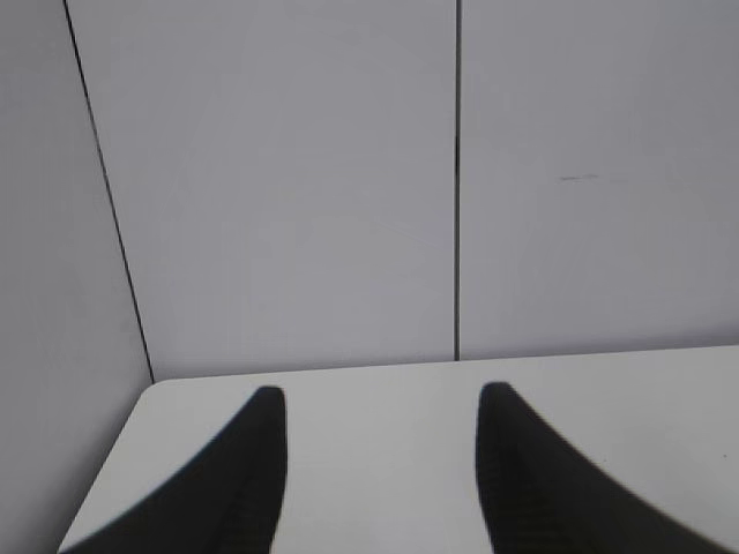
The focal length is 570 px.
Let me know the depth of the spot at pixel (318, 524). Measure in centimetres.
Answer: Around 47.6 centimetres.
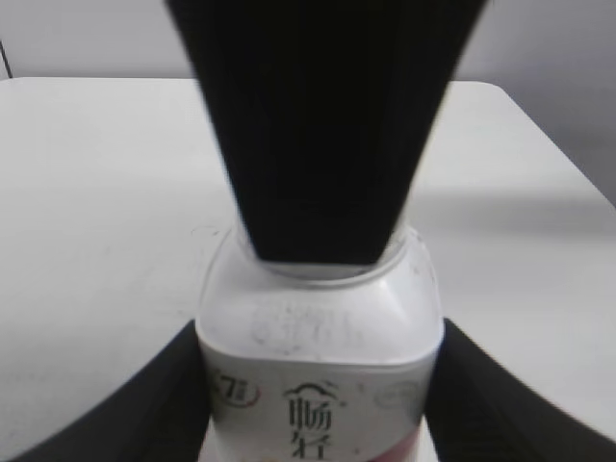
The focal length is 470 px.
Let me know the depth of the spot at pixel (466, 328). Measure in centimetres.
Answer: Around 23.3 centimetres.
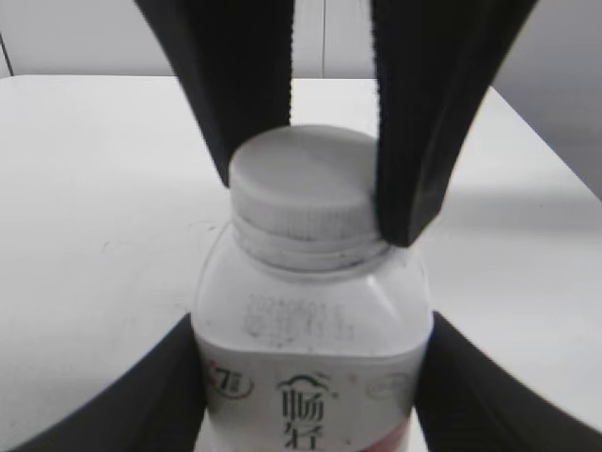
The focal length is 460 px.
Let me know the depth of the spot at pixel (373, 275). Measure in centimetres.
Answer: Around 10.1 centimetres.
